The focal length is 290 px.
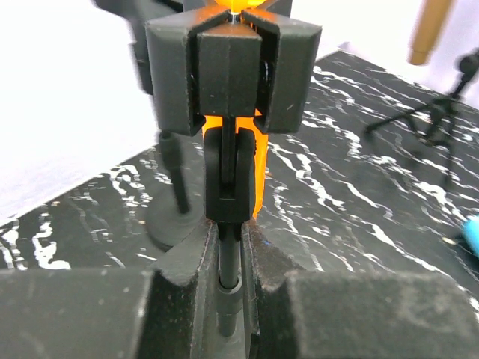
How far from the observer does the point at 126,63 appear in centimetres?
38.5

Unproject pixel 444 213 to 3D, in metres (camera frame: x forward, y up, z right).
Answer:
(0.405, -0.044, 0.294)

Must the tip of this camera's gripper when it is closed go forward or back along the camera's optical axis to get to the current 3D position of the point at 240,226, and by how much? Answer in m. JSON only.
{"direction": "back", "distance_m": 0.024}

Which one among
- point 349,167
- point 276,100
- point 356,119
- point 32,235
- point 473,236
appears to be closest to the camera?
point 276,100

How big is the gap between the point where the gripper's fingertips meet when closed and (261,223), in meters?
0.251

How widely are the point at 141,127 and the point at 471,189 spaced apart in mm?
511

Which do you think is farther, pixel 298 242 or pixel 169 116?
pixel 298 242

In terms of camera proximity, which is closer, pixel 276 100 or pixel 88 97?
pixel 276 100

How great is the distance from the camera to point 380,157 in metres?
0.475

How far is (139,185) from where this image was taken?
0.437m

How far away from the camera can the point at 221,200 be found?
4.36 inches

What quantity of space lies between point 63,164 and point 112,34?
0.186 metres

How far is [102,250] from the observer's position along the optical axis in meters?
0.369

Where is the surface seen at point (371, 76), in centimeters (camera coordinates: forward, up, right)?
(63.1, 23.0, 29.9)

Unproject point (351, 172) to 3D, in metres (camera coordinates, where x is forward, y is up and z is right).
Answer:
(0.452, 0.014, 0.183)

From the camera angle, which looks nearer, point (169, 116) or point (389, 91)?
point (169, 116)

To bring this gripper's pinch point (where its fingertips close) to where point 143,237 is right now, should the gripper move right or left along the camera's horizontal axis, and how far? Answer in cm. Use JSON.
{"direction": "left", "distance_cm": 11.5}

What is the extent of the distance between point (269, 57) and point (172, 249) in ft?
0.207

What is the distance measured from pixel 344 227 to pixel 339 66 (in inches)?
16.78

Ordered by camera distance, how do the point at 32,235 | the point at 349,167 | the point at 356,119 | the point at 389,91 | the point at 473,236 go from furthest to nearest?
the point at 389,91
the point at 356,119
the point at 349,167
the point at 32,235
the point at 473,236

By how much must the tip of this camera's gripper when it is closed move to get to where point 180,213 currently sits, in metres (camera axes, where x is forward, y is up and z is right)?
(0.233, -0.023, -0.068)

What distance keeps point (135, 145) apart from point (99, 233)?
0.153 m

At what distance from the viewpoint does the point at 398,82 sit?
0.618 metres

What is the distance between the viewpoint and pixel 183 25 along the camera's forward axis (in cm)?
6.5

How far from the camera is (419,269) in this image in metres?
0.354

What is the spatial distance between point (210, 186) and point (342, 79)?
0.609 m

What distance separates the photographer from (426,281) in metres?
0.033
